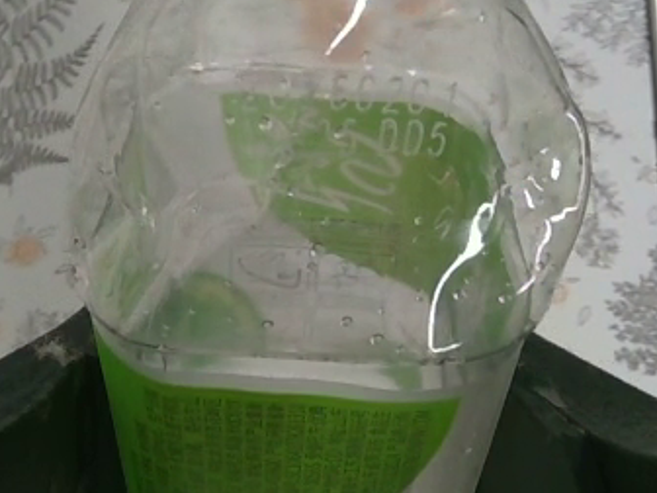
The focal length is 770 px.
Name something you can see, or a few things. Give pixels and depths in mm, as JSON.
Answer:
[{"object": "green-label bottle", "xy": [321, 308], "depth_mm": 77}]

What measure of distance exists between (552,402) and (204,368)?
3.8 centimetres

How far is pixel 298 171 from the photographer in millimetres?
76

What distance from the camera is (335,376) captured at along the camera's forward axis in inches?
3.13

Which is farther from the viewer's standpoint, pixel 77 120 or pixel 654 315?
pixel 77 120

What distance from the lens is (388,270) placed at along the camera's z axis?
77 millimetres

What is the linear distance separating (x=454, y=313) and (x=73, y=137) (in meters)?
0.32

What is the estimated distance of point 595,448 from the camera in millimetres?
73

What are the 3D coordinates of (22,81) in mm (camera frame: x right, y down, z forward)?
(-154, -83, 373)

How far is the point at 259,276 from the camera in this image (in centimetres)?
7.6

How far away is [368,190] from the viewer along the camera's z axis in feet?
0.25

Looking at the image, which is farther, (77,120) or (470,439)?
(77,120)

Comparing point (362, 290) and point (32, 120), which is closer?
point (362, 290)

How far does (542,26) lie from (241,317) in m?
0.30

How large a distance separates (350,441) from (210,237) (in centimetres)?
2.8

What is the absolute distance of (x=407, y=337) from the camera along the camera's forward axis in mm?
78

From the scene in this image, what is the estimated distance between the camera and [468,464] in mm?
97

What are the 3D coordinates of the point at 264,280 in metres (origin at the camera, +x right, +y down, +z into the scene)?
(-0.006, 0.003, 0.076)
